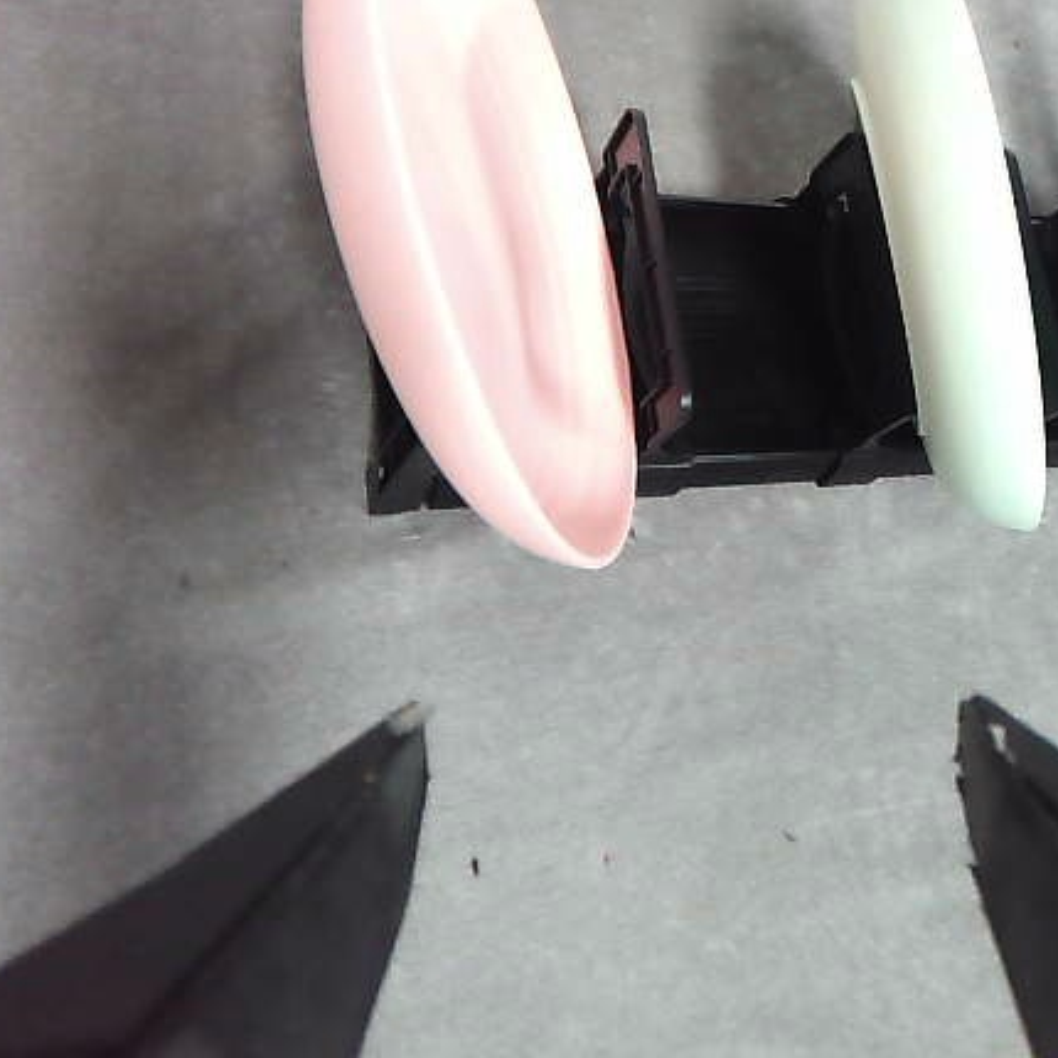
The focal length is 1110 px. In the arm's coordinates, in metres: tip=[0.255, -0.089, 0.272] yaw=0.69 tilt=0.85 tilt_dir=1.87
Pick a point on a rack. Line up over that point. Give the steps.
Rack: at (751, 348)
Spot straight below the gripper: (374, 877)
Offset right in the image ≈ 0.119 m
Offset up in the image ≈ 0.193 m
Image right, in the arm's axes = (cos(yaw), sin(yaw)) = (cos(0.69), sin(0.69)) = (0.771, 0.637)
Image up, in the arm's axes = (-sin(yaw), cos(yaw)) = (-0.637, 0.771)
Move = offset right * image right + offset up * image up = 0.119 * (0.771, 0.637) + 0.193 * (-0.637, 0.771) = (-0.031, 0.225) m
New position = tip + move = (0.255, -0.089) + (-0.031, 0.225) = (0.224, 0.136) m
Distance to move = sqrt((-0.031)^2 + 0.225^2) = 0.227 m
Lined up to begin with (within 0.02 m)? 0.227 >= 0.02, so no
